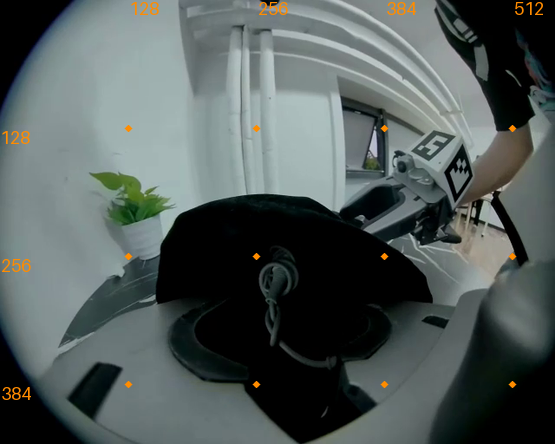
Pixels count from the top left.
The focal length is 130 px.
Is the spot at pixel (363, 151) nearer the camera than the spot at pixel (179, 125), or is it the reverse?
The spot at pixel (179, 125).
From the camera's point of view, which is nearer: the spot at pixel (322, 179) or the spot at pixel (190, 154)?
The spot at pixel (190, 154) is closest.
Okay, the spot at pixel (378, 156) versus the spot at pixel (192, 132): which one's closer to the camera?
The spot at pixel (192, 132) is nearer.
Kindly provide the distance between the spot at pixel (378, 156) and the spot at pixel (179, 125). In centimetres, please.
I get 209.7 cm.
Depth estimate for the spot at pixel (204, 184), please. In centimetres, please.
Roughly 78.5 cm.
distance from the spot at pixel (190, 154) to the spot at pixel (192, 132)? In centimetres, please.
About 16.4 cm.
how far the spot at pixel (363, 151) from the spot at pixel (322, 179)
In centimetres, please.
Roughly 111.6 cm.
